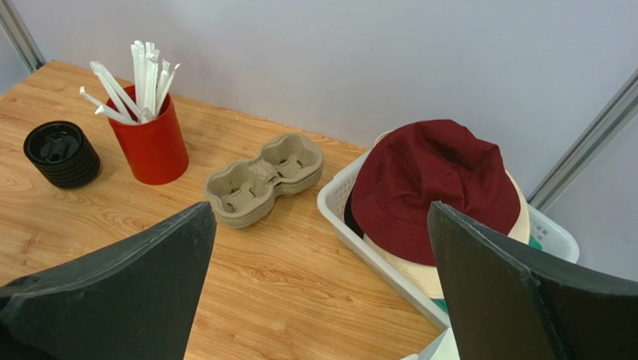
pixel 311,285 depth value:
608 mm
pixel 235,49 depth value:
723 mm
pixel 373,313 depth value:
589 mm
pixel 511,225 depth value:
498 mm
